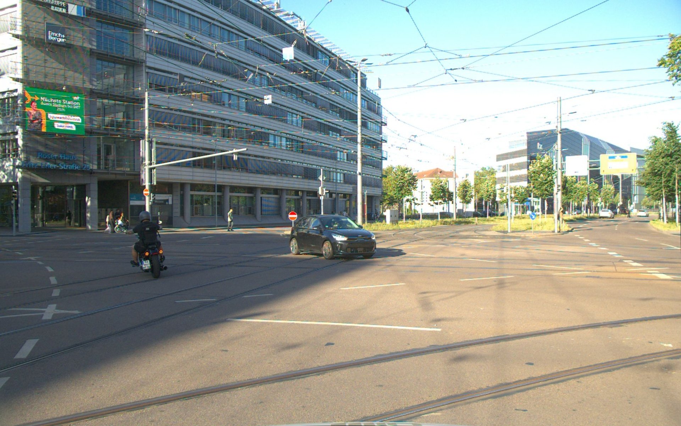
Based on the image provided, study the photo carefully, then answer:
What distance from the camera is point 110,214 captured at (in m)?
47.5

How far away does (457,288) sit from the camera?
11.5 metres

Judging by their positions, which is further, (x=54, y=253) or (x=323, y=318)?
(x=54, y=253)

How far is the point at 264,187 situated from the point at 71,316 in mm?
61824

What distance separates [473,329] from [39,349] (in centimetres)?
526

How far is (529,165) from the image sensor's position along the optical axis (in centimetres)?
5506

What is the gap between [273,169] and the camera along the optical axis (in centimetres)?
6993

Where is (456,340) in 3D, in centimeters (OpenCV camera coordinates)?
(131, 148, 683)

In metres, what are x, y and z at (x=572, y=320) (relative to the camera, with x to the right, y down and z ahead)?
(3.18, 1.48, 8.05)

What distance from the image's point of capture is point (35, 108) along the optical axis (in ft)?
149

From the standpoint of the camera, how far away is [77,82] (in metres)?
48.2

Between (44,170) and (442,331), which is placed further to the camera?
(44,170)

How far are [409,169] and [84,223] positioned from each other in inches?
1277

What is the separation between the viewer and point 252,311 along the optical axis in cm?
891

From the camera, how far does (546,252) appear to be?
21.1 meters

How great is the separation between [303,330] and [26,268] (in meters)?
12.6

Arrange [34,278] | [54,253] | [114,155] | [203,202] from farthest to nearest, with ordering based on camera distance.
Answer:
[203,202] > [114,155] > [54,253] > [34,278]

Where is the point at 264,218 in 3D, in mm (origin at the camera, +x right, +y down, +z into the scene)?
(-9850, 1016, 69265)

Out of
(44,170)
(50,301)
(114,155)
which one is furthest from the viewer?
(114,155)

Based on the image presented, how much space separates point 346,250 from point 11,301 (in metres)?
10.6

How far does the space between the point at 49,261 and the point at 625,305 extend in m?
17.6

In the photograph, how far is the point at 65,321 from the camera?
8465 mm

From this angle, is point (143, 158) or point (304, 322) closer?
point (304, 322)
